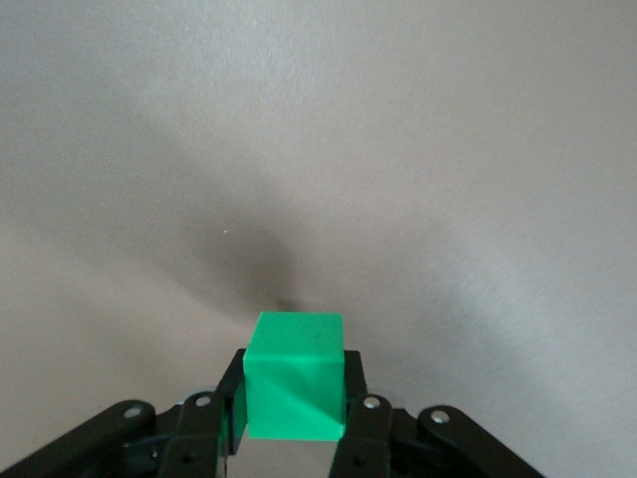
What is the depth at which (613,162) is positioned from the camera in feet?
0.596

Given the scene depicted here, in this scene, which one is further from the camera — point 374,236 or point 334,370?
point 374,236

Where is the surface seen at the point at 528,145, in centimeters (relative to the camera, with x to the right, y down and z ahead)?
(9.6, -4.5, 17.8)

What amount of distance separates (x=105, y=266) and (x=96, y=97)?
8.1 centimetres

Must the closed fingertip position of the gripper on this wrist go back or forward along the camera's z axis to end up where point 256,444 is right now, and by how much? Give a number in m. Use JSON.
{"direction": "forward", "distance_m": 0.043}

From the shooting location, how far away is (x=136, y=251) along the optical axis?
19.1cm

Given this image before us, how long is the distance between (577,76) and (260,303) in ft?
0.599

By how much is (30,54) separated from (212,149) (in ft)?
0.298

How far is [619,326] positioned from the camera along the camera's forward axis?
19.8cm

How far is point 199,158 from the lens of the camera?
0.596 ft

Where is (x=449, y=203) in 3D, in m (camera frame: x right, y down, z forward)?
(0.061, -0.019, 0.184)

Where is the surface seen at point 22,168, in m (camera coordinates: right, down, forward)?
(-0.143, -0.036, 0.183)

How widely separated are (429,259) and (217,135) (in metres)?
0.117

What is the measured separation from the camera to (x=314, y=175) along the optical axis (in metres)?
0.182

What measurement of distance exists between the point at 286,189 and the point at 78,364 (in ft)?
0.477

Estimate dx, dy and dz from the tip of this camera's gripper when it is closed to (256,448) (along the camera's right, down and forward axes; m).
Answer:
(-0.025, 0.049, 0.044)

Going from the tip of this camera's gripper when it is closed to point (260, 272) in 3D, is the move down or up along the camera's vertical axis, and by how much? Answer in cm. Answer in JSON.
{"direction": "up", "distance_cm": 4.8}

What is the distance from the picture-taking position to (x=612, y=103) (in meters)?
0.176

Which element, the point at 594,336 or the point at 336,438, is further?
the point at 594,336

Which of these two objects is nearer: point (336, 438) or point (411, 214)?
point (336, 438)

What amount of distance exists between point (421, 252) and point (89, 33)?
0.597ft

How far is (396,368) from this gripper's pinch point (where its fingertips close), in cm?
6.1

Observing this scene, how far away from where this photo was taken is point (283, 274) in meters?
0.189

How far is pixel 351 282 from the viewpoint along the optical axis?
18.9cm

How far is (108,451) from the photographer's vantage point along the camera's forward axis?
0.097m
